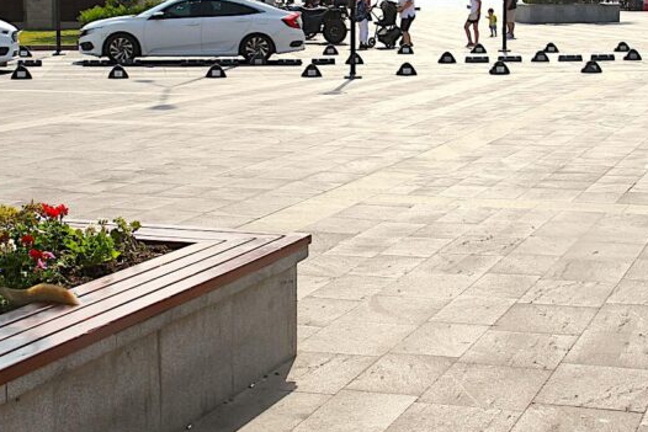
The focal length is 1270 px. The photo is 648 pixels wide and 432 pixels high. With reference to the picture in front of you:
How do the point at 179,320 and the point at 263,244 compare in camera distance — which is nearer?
the point at 179,320

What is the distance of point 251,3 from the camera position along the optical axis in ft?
83.4

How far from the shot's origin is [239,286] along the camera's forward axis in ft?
16.6

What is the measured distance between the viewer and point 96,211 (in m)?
8.95

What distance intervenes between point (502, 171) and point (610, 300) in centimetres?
436

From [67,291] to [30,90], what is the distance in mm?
15592

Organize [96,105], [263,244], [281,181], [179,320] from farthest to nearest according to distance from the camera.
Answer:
[96,105] > [281,181] > [263,244] > [179,320]

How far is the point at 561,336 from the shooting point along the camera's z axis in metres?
5.90

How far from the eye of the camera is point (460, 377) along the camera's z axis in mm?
5315

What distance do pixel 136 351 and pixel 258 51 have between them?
2123cm

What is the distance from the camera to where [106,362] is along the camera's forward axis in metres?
4.19

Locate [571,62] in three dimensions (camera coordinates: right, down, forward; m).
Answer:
(4.87, -3.04, 25.21)

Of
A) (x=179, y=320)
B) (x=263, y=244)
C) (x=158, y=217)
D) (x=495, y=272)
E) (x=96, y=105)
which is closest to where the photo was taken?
(x=179, y=320)

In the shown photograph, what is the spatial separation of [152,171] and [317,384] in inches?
230

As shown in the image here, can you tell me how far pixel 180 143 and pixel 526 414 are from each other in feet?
27.3

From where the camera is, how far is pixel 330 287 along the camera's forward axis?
6.85 metres

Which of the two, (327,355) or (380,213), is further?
(380,213)

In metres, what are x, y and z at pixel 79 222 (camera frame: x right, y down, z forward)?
(-1.12, 0.03, 5.82)

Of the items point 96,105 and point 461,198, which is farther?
point 96,105

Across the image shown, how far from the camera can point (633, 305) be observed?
21.2 ft

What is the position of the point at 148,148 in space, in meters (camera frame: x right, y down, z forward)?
(-1.72, -0.66, 12.39)

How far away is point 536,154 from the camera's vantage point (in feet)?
38.9

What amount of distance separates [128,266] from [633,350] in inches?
89.0
